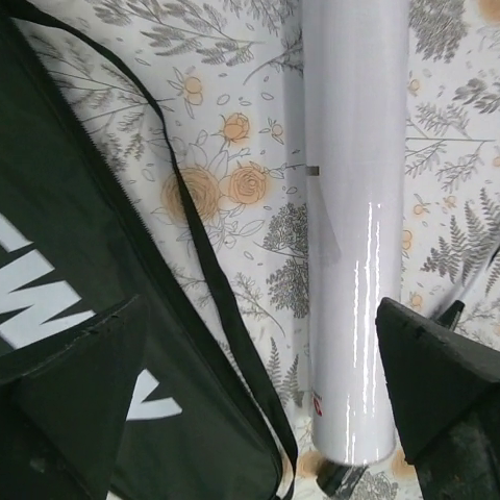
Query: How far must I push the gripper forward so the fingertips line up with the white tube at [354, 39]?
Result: 16.2 centimetres
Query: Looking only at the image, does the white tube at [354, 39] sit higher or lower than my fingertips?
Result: higher
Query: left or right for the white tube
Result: right
